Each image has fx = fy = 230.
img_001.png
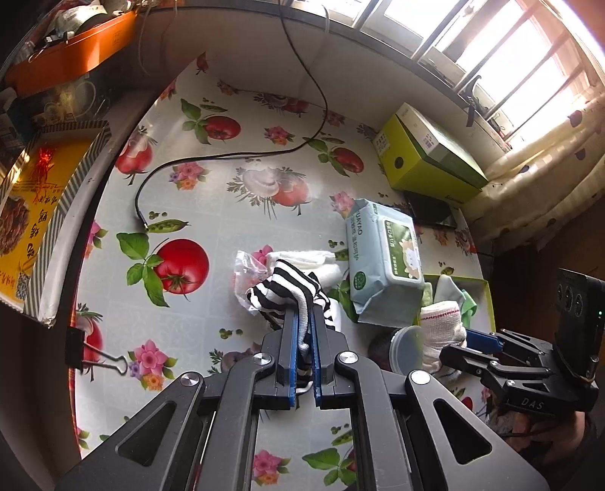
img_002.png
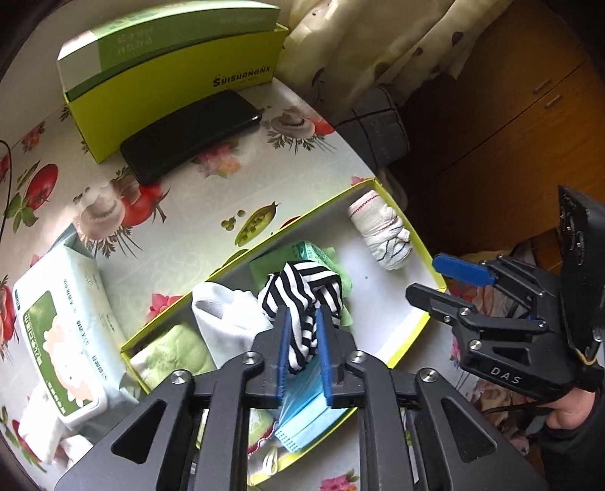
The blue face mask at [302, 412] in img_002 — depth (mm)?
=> Around 149mm.
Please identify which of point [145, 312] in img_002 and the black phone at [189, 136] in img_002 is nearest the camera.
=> That would be point [145, 312] in img_002.
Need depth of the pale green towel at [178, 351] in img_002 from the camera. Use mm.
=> The pale green towel at [178, 351] in img_002 sits about 133mm away.
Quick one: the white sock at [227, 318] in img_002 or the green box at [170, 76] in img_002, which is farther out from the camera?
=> The more distant is the green box.
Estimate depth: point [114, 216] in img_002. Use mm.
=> 169mm or so.
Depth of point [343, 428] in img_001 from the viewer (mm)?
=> Maybe 230mm.
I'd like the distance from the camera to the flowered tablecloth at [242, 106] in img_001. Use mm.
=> About 385mm.
